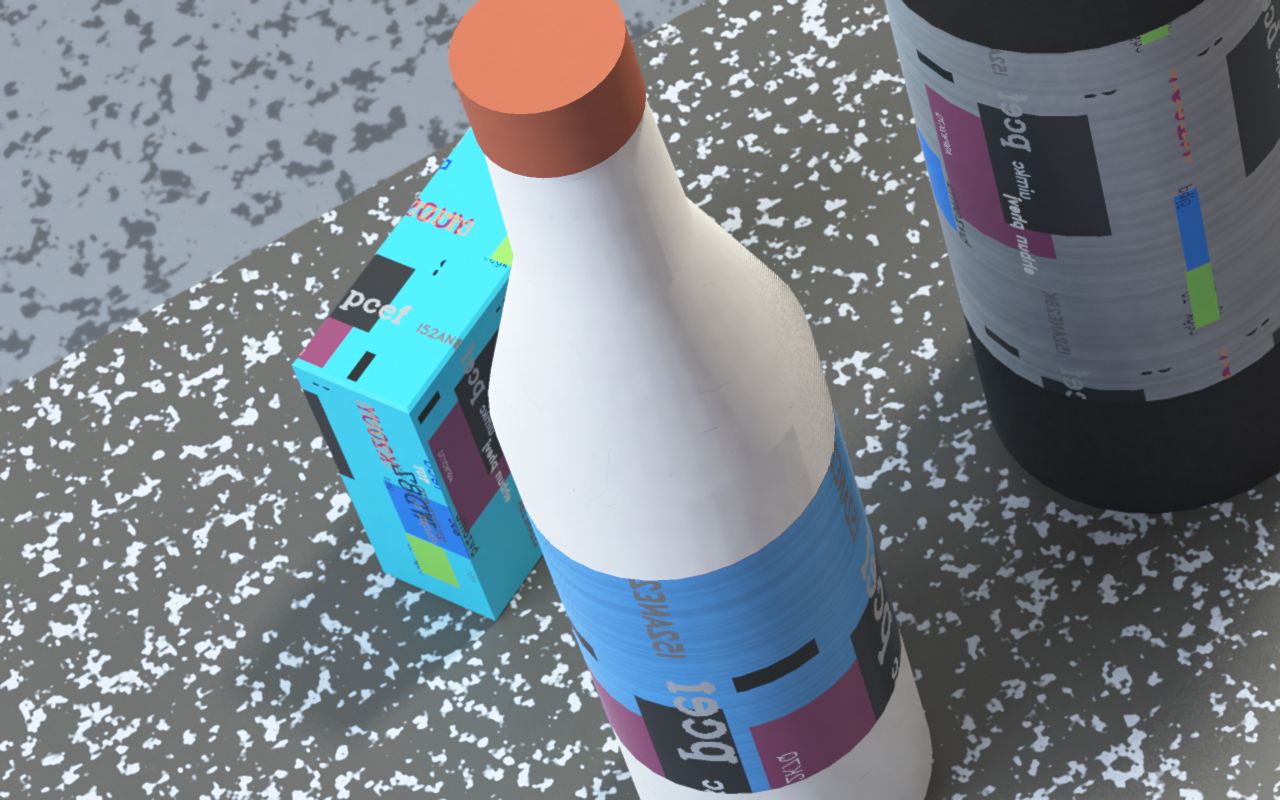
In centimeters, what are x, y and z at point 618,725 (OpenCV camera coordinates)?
(-0.4, 6.3, 92.4)

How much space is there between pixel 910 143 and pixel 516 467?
0.230m

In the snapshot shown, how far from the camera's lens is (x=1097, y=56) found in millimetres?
869

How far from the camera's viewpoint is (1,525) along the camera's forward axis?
1.048m

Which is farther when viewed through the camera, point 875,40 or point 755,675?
point 875,40

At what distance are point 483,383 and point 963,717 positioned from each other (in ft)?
0.390

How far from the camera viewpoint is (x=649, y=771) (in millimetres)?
929

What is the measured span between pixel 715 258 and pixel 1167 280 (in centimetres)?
12.9

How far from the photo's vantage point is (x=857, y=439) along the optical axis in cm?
101.4

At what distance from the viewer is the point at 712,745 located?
0.906 meters

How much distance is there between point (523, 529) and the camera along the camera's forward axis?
1.001 meters

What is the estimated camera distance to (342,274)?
107.0 cm

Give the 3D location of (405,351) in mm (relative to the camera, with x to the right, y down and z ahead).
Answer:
(-47, -10, 953)

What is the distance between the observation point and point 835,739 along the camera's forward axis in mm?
915

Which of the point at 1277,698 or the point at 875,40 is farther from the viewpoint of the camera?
the point at 875,40

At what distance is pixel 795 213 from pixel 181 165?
130.1 cm

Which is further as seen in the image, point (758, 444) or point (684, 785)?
point (684, 785)

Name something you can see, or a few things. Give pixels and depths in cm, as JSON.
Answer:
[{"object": "bottle", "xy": [677, 443], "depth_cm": 83.5}]
